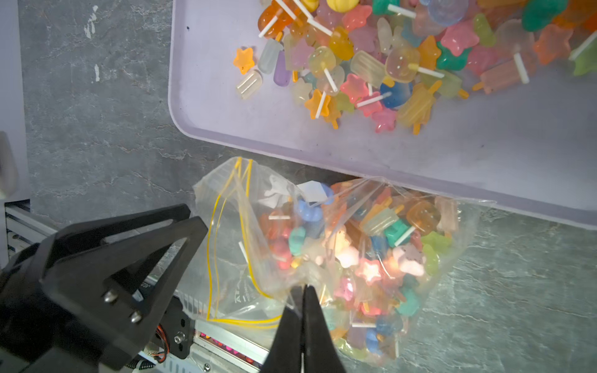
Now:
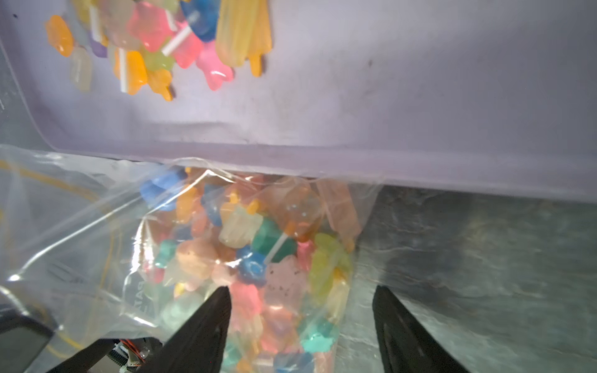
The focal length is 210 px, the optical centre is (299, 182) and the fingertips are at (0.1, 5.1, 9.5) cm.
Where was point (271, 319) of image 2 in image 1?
[384, 285]
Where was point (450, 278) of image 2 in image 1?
[499, 265]
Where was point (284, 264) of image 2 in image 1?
[410, 246]
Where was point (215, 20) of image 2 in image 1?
[402, 101]
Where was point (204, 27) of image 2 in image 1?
[390, 100]
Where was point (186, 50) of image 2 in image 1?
[370, 107]
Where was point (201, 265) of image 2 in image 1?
[344, 243]
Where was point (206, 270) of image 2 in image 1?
[341, 246]
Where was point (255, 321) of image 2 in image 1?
[369, 289]
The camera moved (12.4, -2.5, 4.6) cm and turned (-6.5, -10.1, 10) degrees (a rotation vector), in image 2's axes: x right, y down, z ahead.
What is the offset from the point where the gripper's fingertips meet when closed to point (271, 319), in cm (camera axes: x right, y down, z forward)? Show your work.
In image 1: (384, 285)
Lens distortion: small
Without the rotation = (384, 285) rotated by (6.5, 10.1, -10) degrees = (442, 245)
Shift in x = 442 - 271 = 171 px
Pixels from centre = 442 - 299 = 143 px
Depth = (focal length × move right - pixels from centre × move ahead) / shift = (210 × 12.4 - 143 × 4.6) / 171 = (2604 - 657.8) / 171 = 1946.2 / 171 = 11.4 cm
Right of the camera ≈ -1.5 cm
Down from the camera ≈ 7.0 cm
From the fingertips = (right, down, depth) - fingertips = (-1.5, 7.0, 11.4) - (0.1, 5.1, 9.5) = (-1.6, 1.9, 1.9) cm
Is that point where the fingertips would close? no
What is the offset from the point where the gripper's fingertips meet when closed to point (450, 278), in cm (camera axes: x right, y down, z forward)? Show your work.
In image 1: (499, 265)
Lens distortion: small
Without the rotation = (499, 265) rotated by (6.5, 10.1, -10) degrees = (588, 208)
Shift in x = 588 - 450 = 138 px
Pixels from centre = 588 - 299 = 289 px
Depth = (focal length × move right - pixels from centre × move ahead) / shift = (210 × 12.4 - 289 × 4.6) / 138 = (2604 - 1329.4) / 138 = 1274.6 / 138 = 9.2 cm
Right of the camera ≈ 6.6 cm
Down from the camera ≈ 3.9 cm
From the fingertips = (right, down, depth) - fingertips = (6.6, 3.9, 9.2) - (0.1, 5.1, 9.5) = (6.5, -1.2, -0.3) cm
Is that point where the fingertips would close? no
